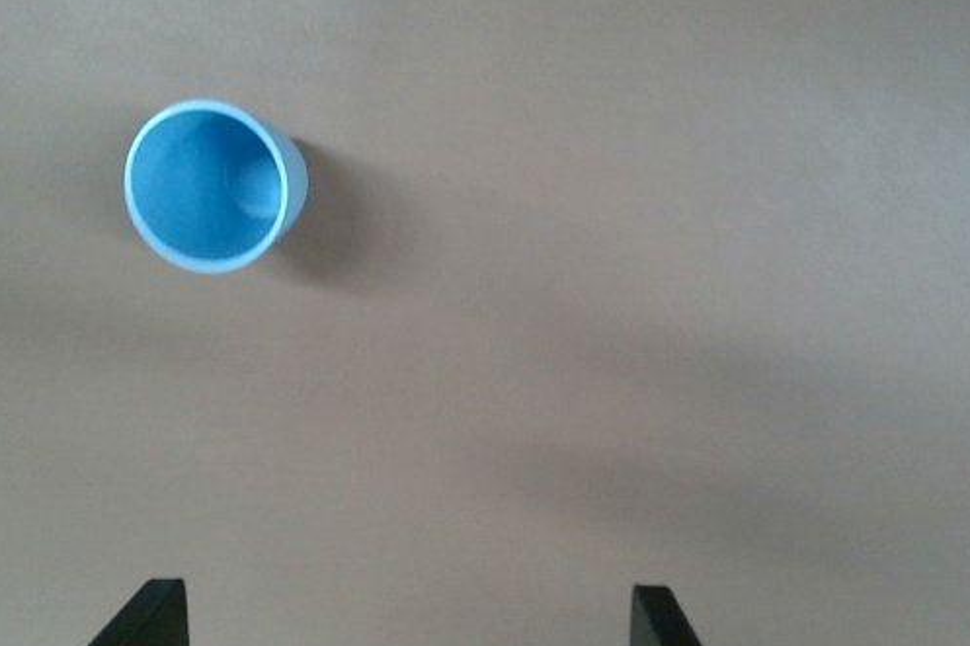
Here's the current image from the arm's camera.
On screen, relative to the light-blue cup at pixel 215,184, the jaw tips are lower.
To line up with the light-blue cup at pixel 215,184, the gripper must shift left.
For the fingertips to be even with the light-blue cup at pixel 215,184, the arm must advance 30 cm.
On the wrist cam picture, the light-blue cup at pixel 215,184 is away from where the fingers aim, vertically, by 11 cm up.
